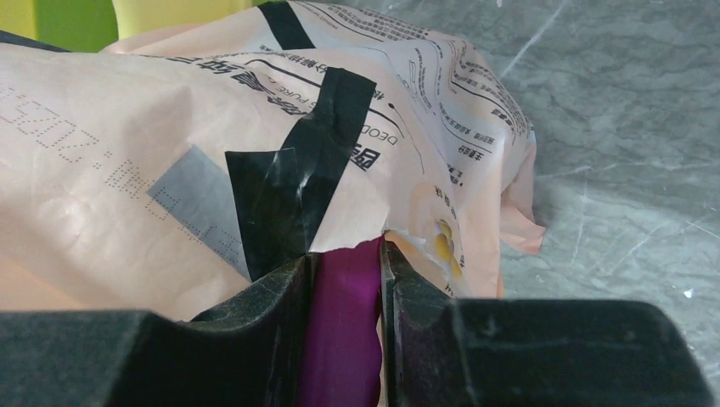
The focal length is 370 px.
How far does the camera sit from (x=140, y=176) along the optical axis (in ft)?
0.35

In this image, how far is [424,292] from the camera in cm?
9.0

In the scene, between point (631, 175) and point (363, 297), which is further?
point (631, 175)

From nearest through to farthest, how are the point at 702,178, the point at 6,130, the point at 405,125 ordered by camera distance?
1. the point at 6,130
2. the point at 405,125
3. the point at 702,178

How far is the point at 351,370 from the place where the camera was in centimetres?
9.5

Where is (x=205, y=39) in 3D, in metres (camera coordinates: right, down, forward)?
(-0.080, -0.081, 0.182)

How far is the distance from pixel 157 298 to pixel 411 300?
0.231 ft

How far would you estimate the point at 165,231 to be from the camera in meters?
0.11

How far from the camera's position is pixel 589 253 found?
25.2cm

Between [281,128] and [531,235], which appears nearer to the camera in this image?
[281,128]

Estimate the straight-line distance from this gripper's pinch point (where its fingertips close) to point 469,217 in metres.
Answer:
0.06

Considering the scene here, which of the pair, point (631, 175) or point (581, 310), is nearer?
point (581, 310)

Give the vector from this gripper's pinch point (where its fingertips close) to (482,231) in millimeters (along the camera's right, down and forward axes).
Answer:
(61, -5, 27)

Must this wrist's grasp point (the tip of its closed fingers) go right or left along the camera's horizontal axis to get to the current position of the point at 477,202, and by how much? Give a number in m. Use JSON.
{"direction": "right", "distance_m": 0.060}

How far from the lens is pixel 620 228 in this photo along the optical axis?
24.1cm

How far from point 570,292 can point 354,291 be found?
0.717ft

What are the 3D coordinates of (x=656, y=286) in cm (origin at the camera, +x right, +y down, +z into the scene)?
(19.0, 5.5, 23.8)

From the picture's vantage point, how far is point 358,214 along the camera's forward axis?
0.11 meters

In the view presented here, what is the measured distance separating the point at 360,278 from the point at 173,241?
56 mm

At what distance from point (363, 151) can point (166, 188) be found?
61mm

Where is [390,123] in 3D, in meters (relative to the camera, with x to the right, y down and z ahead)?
(0.009, -0.028, 0.134)

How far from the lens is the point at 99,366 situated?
0.102 feet

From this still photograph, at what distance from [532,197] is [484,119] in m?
0.10

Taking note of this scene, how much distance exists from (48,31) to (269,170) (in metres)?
0.41

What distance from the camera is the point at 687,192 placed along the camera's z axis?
0.724 feet

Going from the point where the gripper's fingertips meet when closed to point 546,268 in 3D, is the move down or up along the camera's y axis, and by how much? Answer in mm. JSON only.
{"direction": "down", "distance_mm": 30}

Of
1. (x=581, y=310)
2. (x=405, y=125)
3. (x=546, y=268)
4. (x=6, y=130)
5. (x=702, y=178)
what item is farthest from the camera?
(x=546, y=268)
